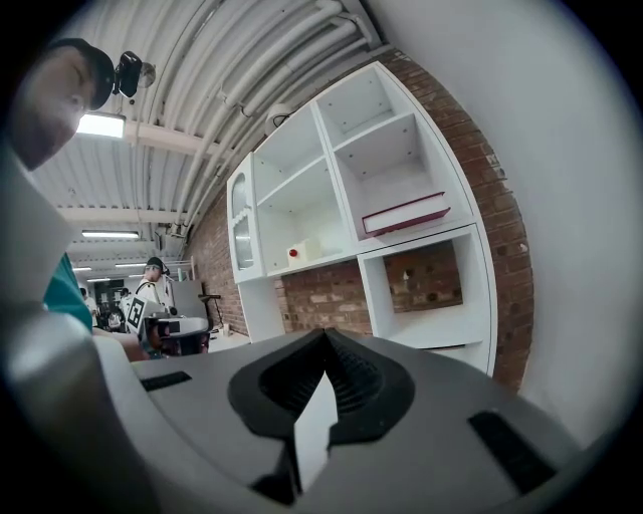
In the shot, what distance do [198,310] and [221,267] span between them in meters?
1.11

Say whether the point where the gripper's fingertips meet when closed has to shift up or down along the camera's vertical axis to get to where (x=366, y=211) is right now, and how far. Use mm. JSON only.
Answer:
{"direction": "up", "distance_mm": 209}

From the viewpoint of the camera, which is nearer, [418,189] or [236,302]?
[418,189]

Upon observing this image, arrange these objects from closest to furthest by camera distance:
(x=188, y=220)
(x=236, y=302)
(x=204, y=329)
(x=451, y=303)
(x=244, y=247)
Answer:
(x=204, y=329)
(x=451, y=303)
(x=244, y=247)
(x=236, y=302)
(x=188, y=220)

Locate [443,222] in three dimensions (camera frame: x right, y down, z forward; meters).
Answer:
(0.255, -0.070, 0.273)

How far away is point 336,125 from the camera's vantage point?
0.56m

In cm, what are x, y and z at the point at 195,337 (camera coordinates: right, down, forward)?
(-22.7, 14.7, 20.0)

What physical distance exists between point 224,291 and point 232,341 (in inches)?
25.79

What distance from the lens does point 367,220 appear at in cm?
30.2

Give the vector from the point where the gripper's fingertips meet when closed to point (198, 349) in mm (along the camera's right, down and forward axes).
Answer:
(-222, 121, 96)

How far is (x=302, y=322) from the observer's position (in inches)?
36.59

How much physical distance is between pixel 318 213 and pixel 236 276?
0.55 meters

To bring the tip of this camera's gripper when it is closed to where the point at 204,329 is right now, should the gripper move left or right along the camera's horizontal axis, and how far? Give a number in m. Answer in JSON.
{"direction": "left", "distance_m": 0.197}

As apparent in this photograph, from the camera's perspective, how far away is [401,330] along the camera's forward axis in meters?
0.40

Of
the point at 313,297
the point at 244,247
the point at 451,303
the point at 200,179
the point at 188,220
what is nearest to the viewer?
the point at 451,303

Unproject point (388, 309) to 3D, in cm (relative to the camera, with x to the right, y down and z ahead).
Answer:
(21.6, 18.6, 47.4)

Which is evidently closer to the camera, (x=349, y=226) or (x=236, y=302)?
(x=349, y=226)

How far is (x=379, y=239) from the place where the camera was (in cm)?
35.3

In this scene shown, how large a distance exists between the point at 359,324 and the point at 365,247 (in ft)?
1.67

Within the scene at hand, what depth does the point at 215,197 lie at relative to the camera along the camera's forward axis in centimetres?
187.0

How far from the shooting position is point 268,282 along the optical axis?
3.059 feet

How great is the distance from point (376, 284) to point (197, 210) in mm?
2690

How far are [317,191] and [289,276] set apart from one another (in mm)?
575

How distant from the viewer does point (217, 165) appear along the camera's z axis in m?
1.33

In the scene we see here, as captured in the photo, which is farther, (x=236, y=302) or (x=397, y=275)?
(x=236, y=302)

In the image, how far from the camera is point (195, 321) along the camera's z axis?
0.20 metres

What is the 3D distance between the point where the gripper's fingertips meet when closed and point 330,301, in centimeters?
73.0
